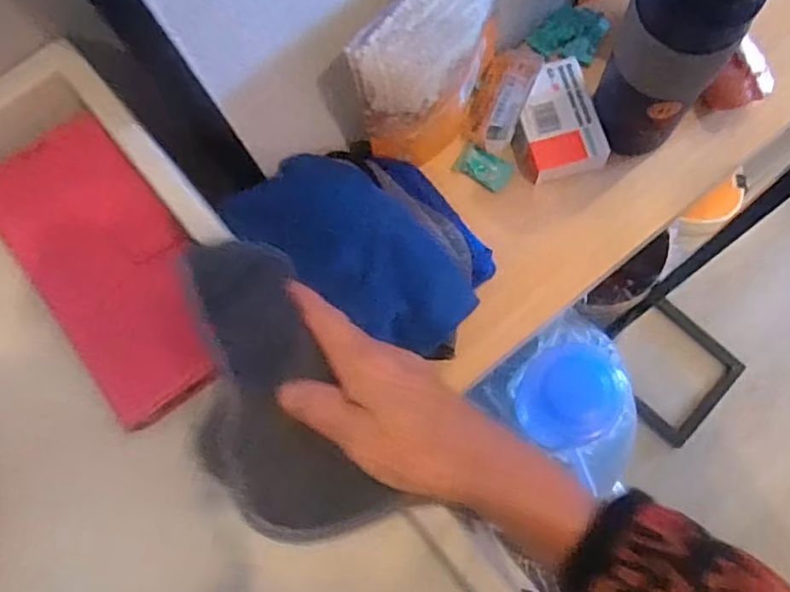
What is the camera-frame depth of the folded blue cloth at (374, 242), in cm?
45.5
